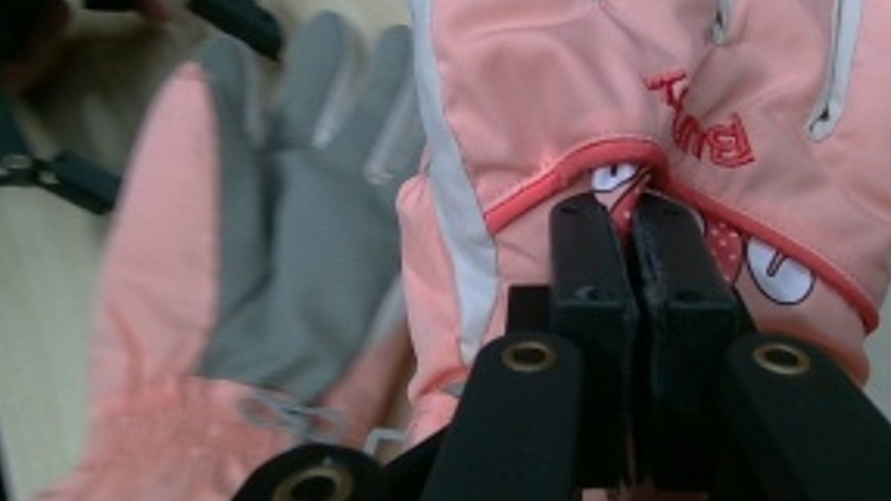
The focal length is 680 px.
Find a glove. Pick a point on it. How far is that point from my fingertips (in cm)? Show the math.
Where the fingertips would meet: pixel (600, 235), depth ≈ 11.2 cm
Glove: pixel (247, 356), depth ≈ 18.8 cm
Forward = object depth - fingertip depth = 18.8 - 11.2 = 7.6 cm
Right of the fingertips ≈ -9.2 cm
Down from the fingertips ≈ 3.8 cm
Straight-line distance = √(forward² + right² + down²) = √(7.6² + (-9.2)² + 3.8²) = 12.5 cm
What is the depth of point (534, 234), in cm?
10.8
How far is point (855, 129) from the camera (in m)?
0.121
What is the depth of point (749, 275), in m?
0.109
